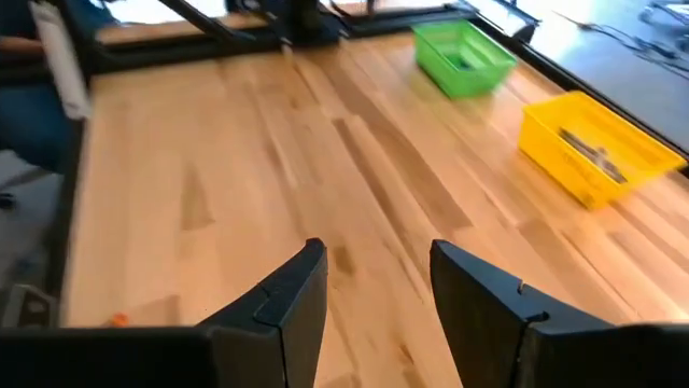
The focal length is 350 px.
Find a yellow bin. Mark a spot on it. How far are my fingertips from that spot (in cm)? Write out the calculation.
Where the fingertips would meet: at (385, 254), depth: about 10.9 cm
Yellow bin: at (587, 127), depth: about 48.0 cm
Ahead = object depth - fingertip depth = 48.0 - 10.9 = 37.1 cm
Right of the fingertips: about 31.6 cm
Down from the fingertips: about -11.1 cm
Straight-line distance = sqrt(ahead^2 + right^2 + down^2) = sqrt(37.1^2 + 31.6^2 + (-11.1)^2) = 50.0 cm
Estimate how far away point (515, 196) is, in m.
0.42
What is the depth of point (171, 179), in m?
0.41
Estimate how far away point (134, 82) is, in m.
0.54
